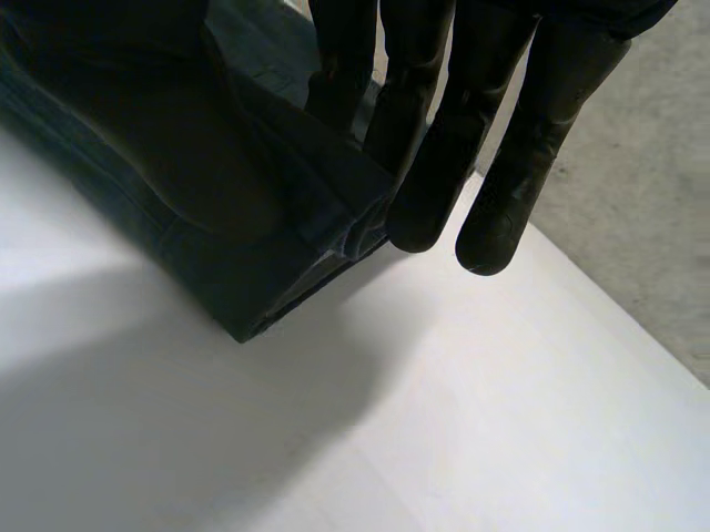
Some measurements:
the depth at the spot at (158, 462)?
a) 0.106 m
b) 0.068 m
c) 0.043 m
a
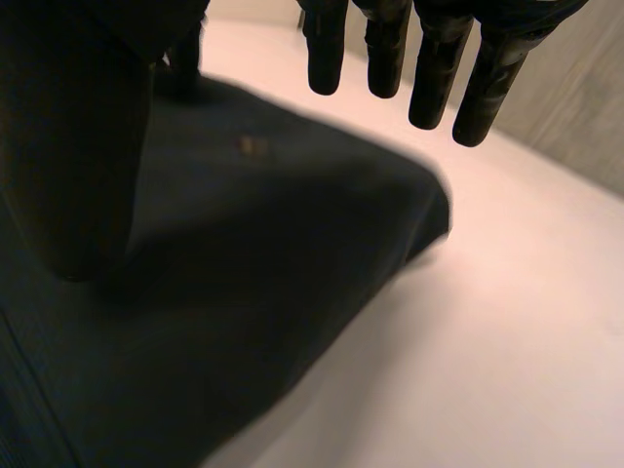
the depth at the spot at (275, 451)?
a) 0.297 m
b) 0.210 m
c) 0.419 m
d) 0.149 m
d
